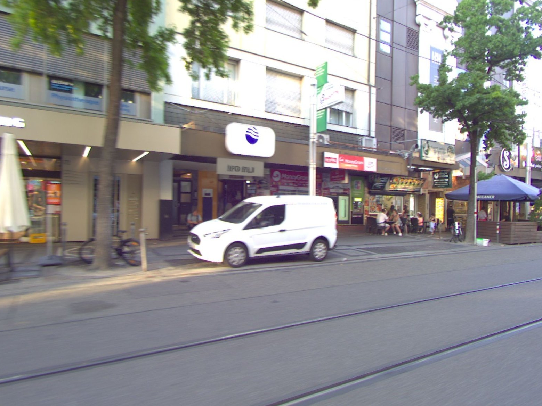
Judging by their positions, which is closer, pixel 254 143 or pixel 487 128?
pixel 254 143

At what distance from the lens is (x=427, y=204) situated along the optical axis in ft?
75.6

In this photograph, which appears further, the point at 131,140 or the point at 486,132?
the point at 486,132

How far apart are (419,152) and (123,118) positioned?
13.7 meters

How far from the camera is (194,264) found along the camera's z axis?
8471 millimetres

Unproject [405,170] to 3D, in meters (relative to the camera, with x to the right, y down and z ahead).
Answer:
(7.82, -1.81, 20.39)

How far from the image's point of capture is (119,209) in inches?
473

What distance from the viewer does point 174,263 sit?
8.38 m

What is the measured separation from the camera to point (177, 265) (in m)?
8.16

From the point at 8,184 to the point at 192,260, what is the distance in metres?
4.28

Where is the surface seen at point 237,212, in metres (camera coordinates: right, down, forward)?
(-0.85, 0.24, 8.76)

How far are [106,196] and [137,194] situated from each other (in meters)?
4.61

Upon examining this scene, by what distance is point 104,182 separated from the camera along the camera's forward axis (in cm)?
782

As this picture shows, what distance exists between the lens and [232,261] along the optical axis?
28.4 ft

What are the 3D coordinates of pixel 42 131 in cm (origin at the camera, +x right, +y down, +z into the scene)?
(-590, -177, 861)

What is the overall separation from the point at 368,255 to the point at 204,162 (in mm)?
7572

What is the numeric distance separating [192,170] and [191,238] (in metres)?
7.92

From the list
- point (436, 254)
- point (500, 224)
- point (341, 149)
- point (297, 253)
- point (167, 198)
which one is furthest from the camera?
point (500, 224)

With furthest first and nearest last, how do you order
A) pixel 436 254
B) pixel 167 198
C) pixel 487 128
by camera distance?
pixel 487 128
pixel 167 198
pixel 436 254

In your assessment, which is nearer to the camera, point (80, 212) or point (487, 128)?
point (80, 212)

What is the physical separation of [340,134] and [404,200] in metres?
6.16

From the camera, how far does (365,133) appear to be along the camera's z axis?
61.6ft

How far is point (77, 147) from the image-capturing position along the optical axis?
11159mm
